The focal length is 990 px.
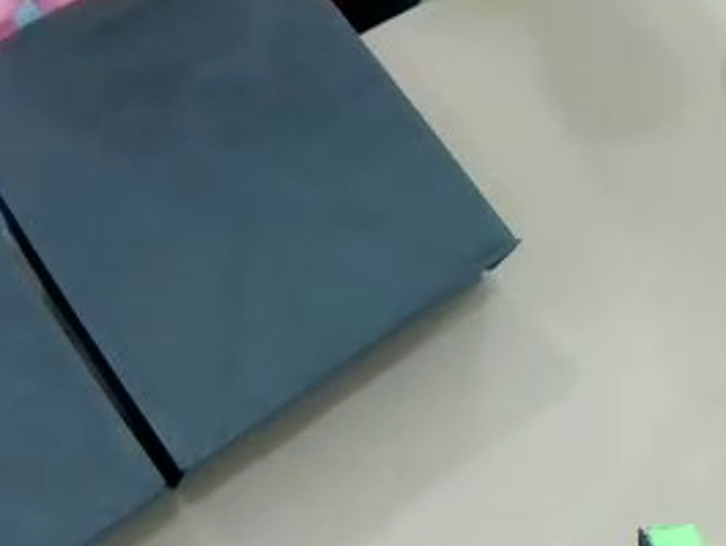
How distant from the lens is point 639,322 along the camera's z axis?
57.2 cm

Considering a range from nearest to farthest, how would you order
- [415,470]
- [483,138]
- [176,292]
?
[176,292] → [415,470] → [483,138]

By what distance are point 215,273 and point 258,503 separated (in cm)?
12.6

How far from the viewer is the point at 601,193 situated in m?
0.617

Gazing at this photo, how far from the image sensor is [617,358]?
0.561 meters

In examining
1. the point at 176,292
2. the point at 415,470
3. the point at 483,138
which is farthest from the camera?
the point at 483,138

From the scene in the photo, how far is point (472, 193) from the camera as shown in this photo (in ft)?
1.747

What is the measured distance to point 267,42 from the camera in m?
0.539

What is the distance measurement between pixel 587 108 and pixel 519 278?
0.471 ft

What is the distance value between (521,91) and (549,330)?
0.179 m

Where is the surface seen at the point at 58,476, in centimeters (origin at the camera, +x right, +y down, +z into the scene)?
(-14.4, 9.6, 44.8)

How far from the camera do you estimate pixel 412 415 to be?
1.779 feet

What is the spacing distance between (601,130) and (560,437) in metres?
0.220

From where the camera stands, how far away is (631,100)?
2.156 ft

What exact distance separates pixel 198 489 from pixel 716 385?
0.300 m

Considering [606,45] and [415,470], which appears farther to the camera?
[606,45]

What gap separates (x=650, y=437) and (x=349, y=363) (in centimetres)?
18.0

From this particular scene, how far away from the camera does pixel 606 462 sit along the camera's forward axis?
1.735ft

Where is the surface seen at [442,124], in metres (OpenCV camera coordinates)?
(0.052, -0.097, 0.643)

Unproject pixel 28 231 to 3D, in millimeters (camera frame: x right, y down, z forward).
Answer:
(-169, -21, 482)

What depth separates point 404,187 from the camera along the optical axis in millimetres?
526

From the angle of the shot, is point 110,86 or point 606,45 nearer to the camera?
point 110,86

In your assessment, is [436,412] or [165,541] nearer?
[165,541]
